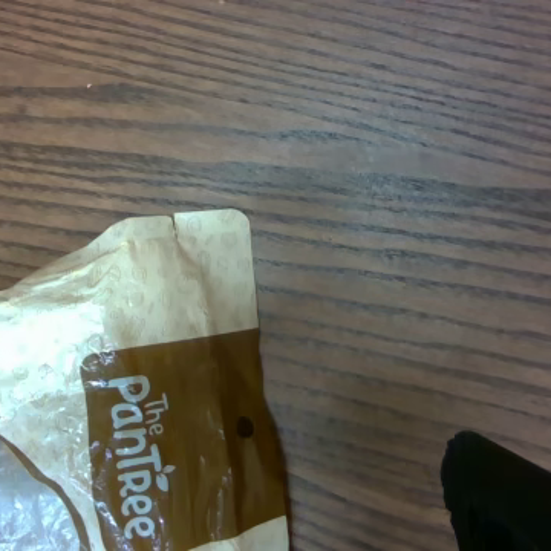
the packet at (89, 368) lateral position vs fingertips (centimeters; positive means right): -4
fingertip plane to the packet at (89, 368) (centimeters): 6
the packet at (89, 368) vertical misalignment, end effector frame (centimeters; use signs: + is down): 2
